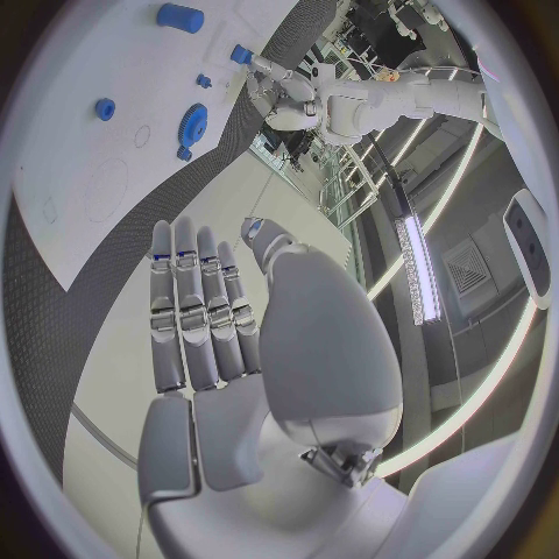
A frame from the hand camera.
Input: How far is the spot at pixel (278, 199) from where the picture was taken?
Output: about 125.5 centimetres
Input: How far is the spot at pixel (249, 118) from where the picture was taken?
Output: about 42.2 centimetres
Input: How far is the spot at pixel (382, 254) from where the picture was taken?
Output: about 231.9 centimetres
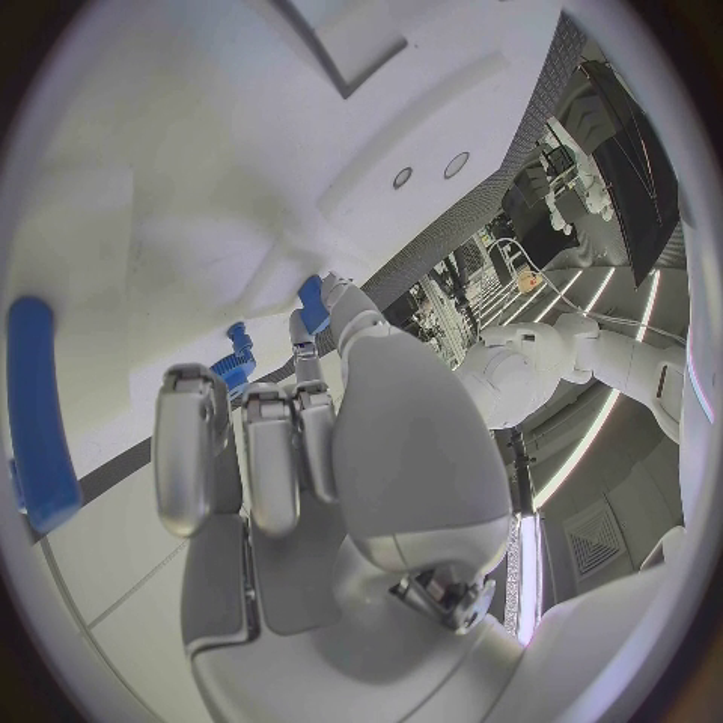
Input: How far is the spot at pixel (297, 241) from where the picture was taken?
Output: about 9.8 centimetres
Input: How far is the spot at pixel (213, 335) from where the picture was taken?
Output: about 11.3 centimetres
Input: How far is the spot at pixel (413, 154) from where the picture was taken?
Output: about 8.2 centimetres
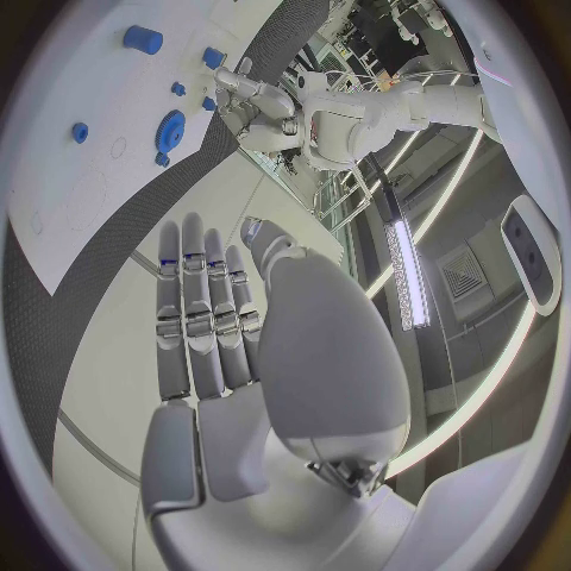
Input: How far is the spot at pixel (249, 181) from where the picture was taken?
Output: about 122.8 centimetres
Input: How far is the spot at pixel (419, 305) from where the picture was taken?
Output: about 46.5 centimetres
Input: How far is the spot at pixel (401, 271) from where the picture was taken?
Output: about 53.6 centimetres
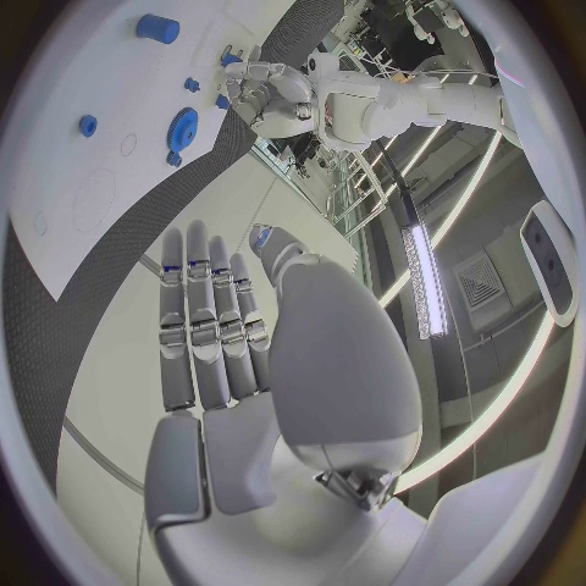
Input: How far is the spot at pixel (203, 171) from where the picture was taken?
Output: about 37.7 centimetres
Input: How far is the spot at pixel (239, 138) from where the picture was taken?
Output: about 46.1 centimetres
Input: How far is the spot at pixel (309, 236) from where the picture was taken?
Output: about 130.2 centimetres
